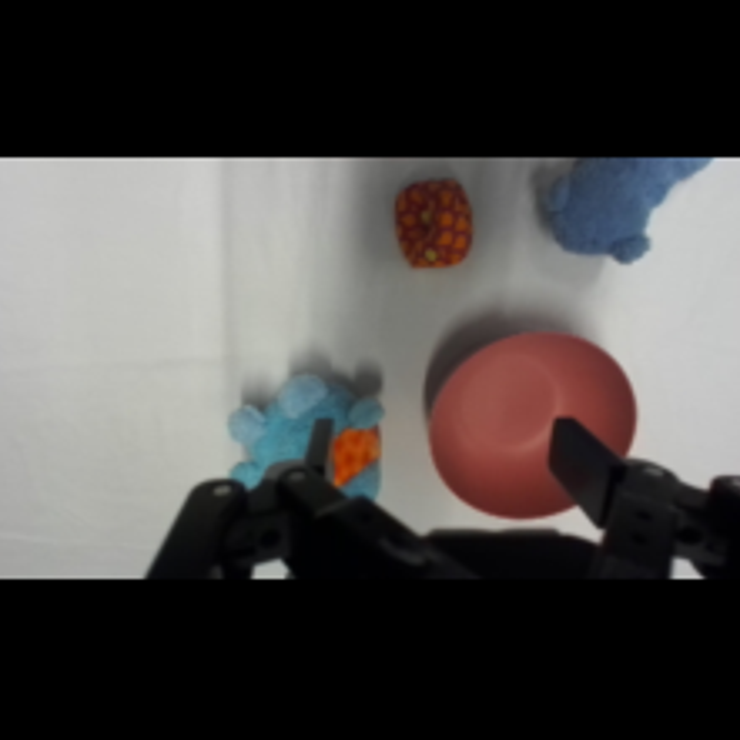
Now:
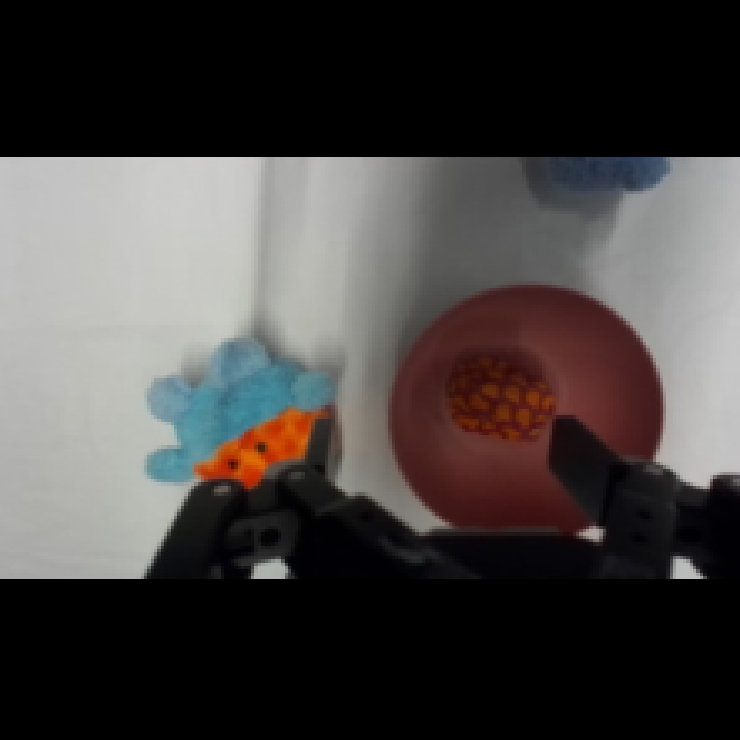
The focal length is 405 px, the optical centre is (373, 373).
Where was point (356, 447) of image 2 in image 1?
[393, 447]
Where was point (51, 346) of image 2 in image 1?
[123, 377]
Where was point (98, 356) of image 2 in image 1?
[166, 384]
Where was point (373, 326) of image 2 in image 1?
[406, 352]
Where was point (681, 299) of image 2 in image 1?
[653, 324]
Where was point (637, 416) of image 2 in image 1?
[617, 422]
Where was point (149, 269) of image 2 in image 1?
[208, 309]
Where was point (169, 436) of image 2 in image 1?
[233, 446]
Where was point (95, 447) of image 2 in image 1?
[169, 457]
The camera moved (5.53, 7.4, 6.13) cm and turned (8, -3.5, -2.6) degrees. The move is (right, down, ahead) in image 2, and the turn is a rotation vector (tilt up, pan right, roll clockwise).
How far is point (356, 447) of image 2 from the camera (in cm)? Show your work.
Same point in image 1: (393, 447)
Lens distortion: small
Corrected for the turn = (393, 447) rotated by (-8, 3.5, 2.6) degrees = (414, 509)
Shift in y = 509 - 447 = 62 px
Pixels from centre = 509 - 373 = 136 px
Depth = (focal length × move down - pixels from centre × move ahead) / shift = (405 × 7.4 - 136 × 6.13) / 62 = (2997 - 833.68) / 62 = 2163.32 / 62 = 34.9 cm
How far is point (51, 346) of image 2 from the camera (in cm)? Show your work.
Same point in image 1: (123, 377)
Lens distortion: small
Corrected for the turn = (123, 377) rotated by (-8, 3.5, 2.6) degrees = (153, 422)
Shift in x = 153 - 51 = 102 px
Pixels from centre = 153 - 373 = -220 px
Depth = (focal length × move right - pixels from centre × move ahead) / shift = (405 × 5.53 - (-220) × 6.13) / 102 = (2239.65 - (-1348.6)) / 102 = 3588.25 / 102 = 35.2 cm
